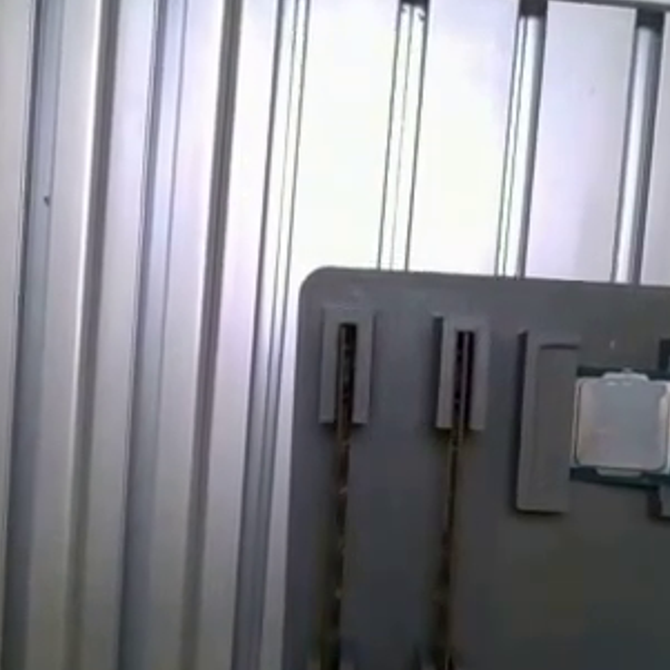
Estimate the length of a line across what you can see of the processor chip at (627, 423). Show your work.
Physical size: about 3.4 cm
Endpoints: (624, 478), (630, 371)
Size in the image = sqrt((630 - 624)^2 + (478 - 371)^2) = 107 px
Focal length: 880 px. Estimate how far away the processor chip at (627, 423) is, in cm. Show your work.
Depth = focal length * physical size / size in the image = 880 * 3.4 / 107 = 28.0 cm
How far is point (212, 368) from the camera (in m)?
0.290
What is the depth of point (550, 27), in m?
0.287
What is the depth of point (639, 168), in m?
0.291
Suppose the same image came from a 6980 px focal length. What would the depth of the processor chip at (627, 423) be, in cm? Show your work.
Depth = focal length * physical size / size in the image = 6980 * 3.4 / 107 = 221.8 cm
